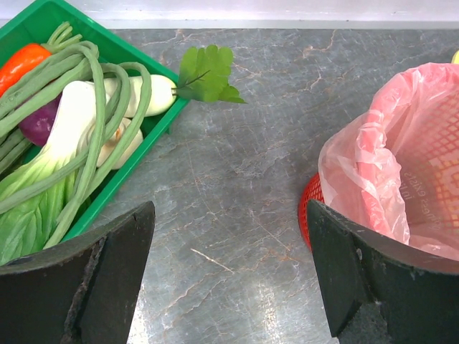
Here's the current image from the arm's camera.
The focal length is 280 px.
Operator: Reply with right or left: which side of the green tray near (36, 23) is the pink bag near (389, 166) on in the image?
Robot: right
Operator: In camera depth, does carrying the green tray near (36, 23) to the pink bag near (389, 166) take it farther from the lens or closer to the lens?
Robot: closer
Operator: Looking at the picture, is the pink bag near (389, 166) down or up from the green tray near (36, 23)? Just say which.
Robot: down
